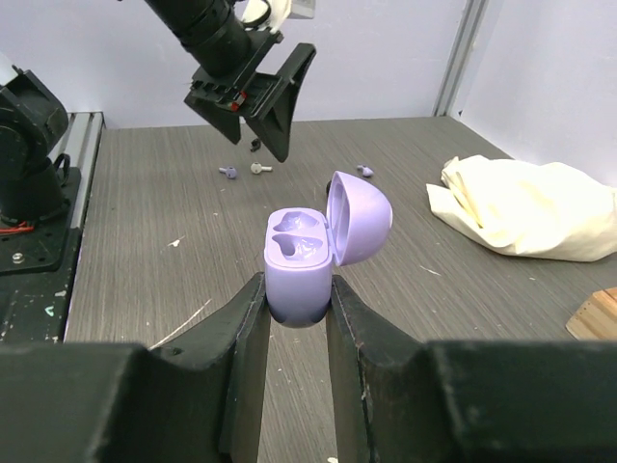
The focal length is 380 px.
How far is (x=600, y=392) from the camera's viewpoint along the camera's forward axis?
31 millimetres

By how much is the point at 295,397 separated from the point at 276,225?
222 mm

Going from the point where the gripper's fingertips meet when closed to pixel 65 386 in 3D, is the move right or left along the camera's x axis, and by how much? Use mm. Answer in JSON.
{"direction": "left", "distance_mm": 18}

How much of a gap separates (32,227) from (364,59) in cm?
63.8

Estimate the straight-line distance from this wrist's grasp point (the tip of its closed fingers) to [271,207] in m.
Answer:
0.356

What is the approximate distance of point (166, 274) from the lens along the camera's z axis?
1.278 ft

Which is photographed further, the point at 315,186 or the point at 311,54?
the point at 315,186

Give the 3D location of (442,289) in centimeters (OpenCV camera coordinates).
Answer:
(15.2, 5.9, 41.2)

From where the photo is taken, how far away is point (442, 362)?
3.4cm

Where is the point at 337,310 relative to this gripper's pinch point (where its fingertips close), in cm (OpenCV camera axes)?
(1.2, 0.3, -4.5)

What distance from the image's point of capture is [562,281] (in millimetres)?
440

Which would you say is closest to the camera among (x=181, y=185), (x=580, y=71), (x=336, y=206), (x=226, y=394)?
(x=226, y=394)

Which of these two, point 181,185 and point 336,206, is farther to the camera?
point 181,185

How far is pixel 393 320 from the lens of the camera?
0.371 meters

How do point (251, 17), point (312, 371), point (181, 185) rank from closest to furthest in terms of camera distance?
point (312, 371)
point (251, 17)
point (181, 185)

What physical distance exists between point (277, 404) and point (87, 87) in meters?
0.626

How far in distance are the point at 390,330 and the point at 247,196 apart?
442 mm

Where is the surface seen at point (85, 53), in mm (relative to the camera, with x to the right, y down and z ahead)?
(-354, -296, 608)

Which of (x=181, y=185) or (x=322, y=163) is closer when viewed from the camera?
(x=181, y=185)

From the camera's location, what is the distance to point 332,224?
5.07 inches

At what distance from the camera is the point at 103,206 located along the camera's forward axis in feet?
1.534

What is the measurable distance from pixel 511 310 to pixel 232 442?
40.2 cm

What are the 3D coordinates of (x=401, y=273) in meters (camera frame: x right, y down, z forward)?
(0.110, 0.042, 0.425)

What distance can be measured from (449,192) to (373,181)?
0.111 meters

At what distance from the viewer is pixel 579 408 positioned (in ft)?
0.099

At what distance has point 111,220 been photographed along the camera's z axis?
44.9cm

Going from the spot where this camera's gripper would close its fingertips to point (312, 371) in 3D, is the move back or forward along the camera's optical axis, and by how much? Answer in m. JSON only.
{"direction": "forward", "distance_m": 0.170}
